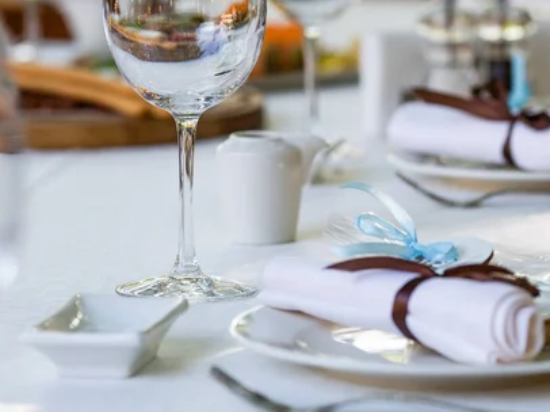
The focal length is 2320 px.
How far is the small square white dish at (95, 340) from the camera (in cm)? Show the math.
Opposite edges: (24, 339), (188, 304)
Physical size: about 7.8 cm
Apparent size = sqrt((188 - 24)^2 + (339 - 304)^2) = 168 px
Depth = focal length * physical size / apparent size = 2320 * 7.8 / 168 = 107.7 cm
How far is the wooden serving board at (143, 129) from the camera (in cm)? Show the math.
Opposite edges: (25, 135), (263, 109)
Physical size: about 17.5 cm
Apparent size = sqrt((263 - 25)^2 + (135 - 109)^2) = 239 px
Depth = focal length * physical size / apparent size = 2320 * 17.5 / 239 = 169.9 cm
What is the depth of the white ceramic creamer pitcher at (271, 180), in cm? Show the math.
Opposite edges: (271, 131), (271, 244)
Physical size: about 6.5 cm
Apparent size = 244 - 131 = 113 px
Depth = focal length * physical size / apparent size = 2320 * 6.5 / 113 = 133.5 cm
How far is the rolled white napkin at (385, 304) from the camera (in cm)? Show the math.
Opposite edges: (259, 297), (544, 329)
Physical size: about 13.0 cm
Apparent size = sqrt((544 - 259)^2 + (329 - 297)^2) = 287 px
Depth = focal length * physical size / apparent size = 2320 * 13.0 / 287 = 105.1 cm
